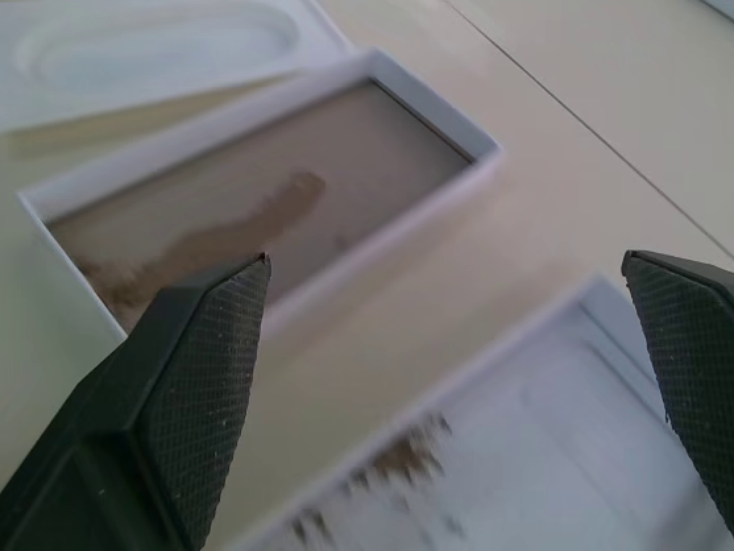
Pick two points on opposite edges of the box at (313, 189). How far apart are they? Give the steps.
Physical size ≈ 19.6 cm
Endpoints: (66, 294), (472, 123)
Apparent size = √((472 − 66)² + (294 − 123)²) = 441 px
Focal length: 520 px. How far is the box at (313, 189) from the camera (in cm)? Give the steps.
Depth = focal length × physical size / apparent size = 520 × 19.6 / 441 = 23.1 cm
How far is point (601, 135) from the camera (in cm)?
31.0
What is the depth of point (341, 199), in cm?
23.4
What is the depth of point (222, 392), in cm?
7.6
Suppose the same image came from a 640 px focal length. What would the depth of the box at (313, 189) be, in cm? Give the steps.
Depth = focal length × physical size / apparent size = 640 × 19.6 / 441 = 28.4 cm
